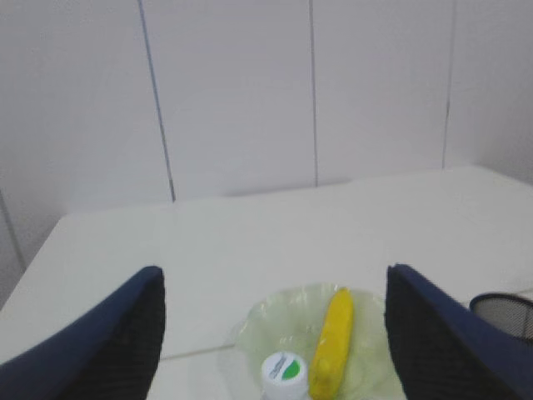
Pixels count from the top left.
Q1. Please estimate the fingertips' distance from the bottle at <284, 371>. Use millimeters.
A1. about 189 mm

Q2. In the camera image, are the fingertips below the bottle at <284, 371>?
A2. no

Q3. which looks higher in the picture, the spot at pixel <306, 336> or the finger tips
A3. the finger tips

